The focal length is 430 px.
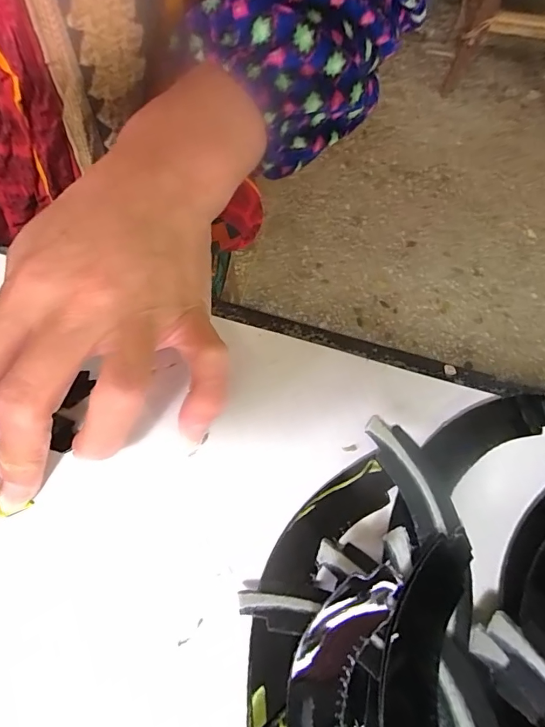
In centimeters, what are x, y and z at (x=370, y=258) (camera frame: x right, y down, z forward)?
(24.4, -26.1, 107.1)

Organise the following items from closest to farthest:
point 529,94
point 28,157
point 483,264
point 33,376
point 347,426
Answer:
point 33,376, point 347,426, point 28,157, point 483,264, point 529,94

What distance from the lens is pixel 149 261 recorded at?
0.17 metres

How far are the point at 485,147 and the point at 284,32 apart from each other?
4.213 feet

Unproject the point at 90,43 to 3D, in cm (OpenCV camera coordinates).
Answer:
(-8.3, -14.7, 19.8)

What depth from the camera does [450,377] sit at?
7.22 inches

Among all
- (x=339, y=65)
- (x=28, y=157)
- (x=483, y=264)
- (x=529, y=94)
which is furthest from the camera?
(x=529, y=94)

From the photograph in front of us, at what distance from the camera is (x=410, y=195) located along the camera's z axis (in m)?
1.14

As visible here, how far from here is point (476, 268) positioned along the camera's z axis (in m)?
1.08

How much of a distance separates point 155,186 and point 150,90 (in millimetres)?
102

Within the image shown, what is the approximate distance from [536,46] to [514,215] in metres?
0.75

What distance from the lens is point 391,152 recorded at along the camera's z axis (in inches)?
46.58

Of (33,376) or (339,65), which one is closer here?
(33,376)

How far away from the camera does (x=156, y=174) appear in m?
0.17

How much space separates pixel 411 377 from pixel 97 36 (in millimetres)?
208

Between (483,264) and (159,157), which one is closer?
(159,157)

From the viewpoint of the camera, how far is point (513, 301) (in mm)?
1039

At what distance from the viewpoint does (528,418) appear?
164mm

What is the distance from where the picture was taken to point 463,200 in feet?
3.77

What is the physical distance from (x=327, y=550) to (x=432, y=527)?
39 millimetres

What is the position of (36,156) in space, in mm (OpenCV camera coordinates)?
(-132, -116, 243)

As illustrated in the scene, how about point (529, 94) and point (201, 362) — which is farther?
point (529, 94)
